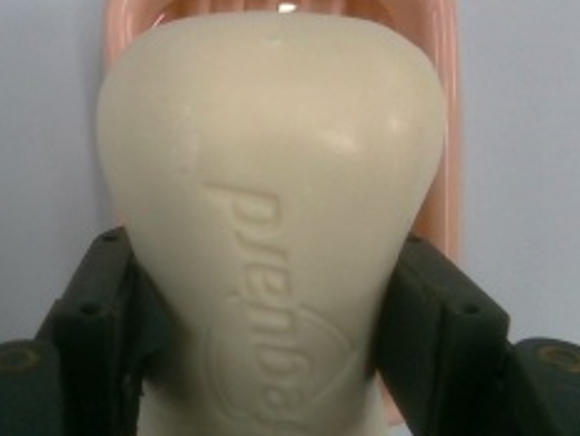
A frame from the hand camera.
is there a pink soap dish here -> Yes
